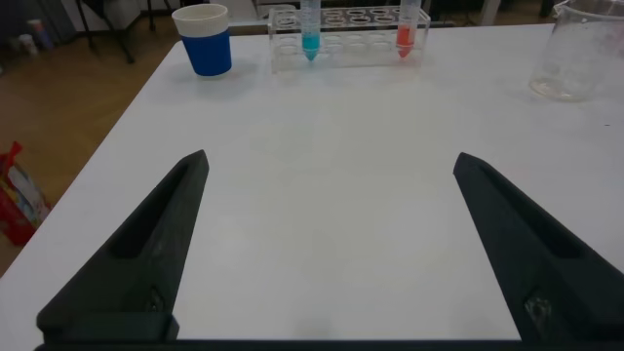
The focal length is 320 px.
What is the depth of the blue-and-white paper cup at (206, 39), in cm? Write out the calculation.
Physical size ≈ 6.4 cm
Edge pixels: (182, 41), (228, 38)
Size in pixels = √((228 − 182)² + (41 − 38)²) = 46 px
Distance from the camera = focal length × physical size ÷ size in pixels = 320 × 6.4 ÷ 46 = 44.5 cm
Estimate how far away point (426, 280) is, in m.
0.24
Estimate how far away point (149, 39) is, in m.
2.60
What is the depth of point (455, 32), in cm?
60.2
